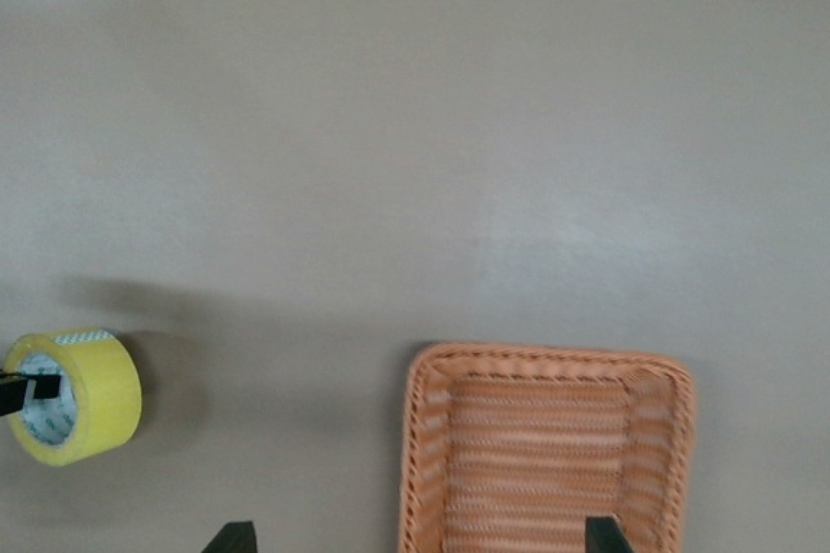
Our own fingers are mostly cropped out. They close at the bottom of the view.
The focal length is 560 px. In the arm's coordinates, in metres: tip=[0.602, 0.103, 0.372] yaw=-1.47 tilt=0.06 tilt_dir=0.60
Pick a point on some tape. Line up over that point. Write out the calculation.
Tape: at (91, 418)
Spot straight below the gripper: (454, 368)
Gap right in the picture ≈ -0.301 m
Gap up in the picture ≈ -0.033 m
Picture right, in the arm's axes = (cos(yaw), sin(yaw)) = (cos(-1.47), sin(-1.47)) = (0.101, -0.995)
Picture up, in the arm's axes = (-sin(yaw), cos(yaw)) = (0.995, 0.101)
Move = gap right · picture right + gap up · picture up = -0.301 · (0.101, -0.995) + (-0.033) · (0.995, 0.101) = (-0.063, 0.296) m
Goal = tip + move = (0.602, 0.103) + (-0.063, 0.296) = (0.539, 0.399) m
Length of the move = √((-0.063)² + 0.296²) = 0.303 m
Already lined up (within 0.02 m)? 0.303 ≥ 0.02, so no
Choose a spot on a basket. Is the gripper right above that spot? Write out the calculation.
Basket: at (530, 439)
Spot straight below the gripper: (454, 368)
Gap right in the picture ≈ 0.072 m
Gap up in the picture ≈ -0.074 m
Picture right, in the arm's axes = (cos(yaw), sin(yaw)) = (cos(-1.47), sin(-1.47)) = (0.101, -0.995)
Picture up, in the arm's axes = (-sin(yaw), cos(yaw)) = (0.995, 0.101)
Move = gap right · picture right + gap up · picture up = 0.072 · (0.101, -0.995) + (-0.074) · (0.995, 0.101) = (-0.066, -0.079) m
Goal = tip + move = (0.602, 0.103) + (-0.066, -0.079) = (0.536, 0.024) m
Length of the move = √((-0.066)² + (-0.079)²) = 0.103 m
Lined up (within 0.02 m)? 0.103 ≥ 0.02, so no
